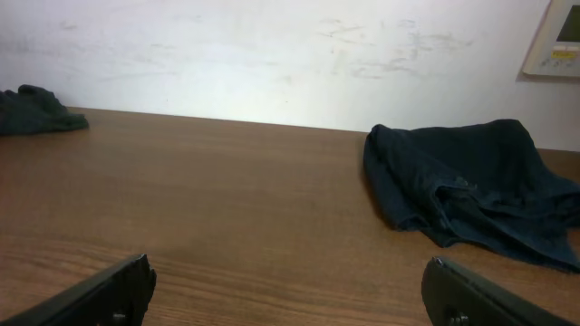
Need to know: does aligning with the navy cloth seen at [466, 186] require a leftward move of the jaws? Reply YES or NO.
Answer: NO.
how far ahead along the gripper direction is the navy cloth seen at [466, 186]
Answer: Around 23.9 centimetres.
